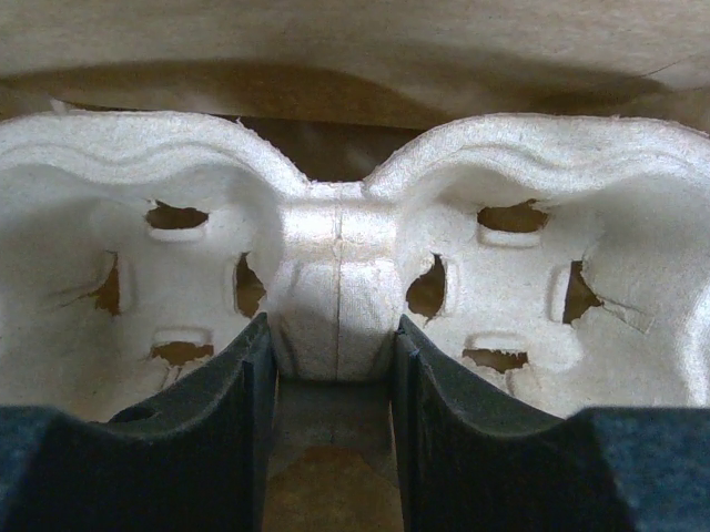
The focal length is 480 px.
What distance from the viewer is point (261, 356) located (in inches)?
4.27

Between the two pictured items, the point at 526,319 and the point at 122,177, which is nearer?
the point at 122,177

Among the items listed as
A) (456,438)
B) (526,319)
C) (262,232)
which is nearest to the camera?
(456,438)

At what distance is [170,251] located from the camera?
0.155 metres

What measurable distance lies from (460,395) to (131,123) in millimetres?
96

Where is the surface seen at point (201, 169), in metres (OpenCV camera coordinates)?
(-0.039, -0.025, 0.122)

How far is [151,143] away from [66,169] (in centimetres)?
2.3

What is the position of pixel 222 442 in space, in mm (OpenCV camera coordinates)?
(-20, 27, 71)

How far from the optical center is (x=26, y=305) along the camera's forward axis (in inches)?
5.22

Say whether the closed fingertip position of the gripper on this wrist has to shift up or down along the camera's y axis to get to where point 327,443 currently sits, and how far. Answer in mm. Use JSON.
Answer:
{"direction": "down", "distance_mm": 29}

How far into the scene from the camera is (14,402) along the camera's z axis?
0.129m

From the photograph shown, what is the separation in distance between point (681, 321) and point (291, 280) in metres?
0.105

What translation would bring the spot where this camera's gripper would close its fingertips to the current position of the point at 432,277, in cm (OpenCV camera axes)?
(3.2, -1.4, 1.2)

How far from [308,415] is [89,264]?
0.085m

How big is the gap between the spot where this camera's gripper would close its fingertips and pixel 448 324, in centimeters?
4.1

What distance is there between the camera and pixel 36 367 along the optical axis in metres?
0.135

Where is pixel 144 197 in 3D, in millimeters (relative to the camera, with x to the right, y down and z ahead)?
(-59, -19, 134)

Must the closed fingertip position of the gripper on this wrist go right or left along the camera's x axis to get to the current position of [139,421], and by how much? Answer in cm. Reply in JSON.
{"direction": "left", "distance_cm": 2.5}

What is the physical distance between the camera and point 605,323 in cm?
15.3

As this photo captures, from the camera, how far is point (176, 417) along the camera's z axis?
0.070m

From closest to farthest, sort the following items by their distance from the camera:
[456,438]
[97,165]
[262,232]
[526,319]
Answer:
1. [456,438]
2. [97,165]
3. [262,232]
4. [526,319]

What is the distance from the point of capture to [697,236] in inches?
5.05

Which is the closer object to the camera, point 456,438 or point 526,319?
point 456,438

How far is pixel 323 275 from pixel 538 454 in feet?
0.269

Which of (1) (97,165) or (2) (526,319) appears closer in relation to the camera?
(1) (97,165)

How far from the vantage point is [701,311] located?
128 millimetres
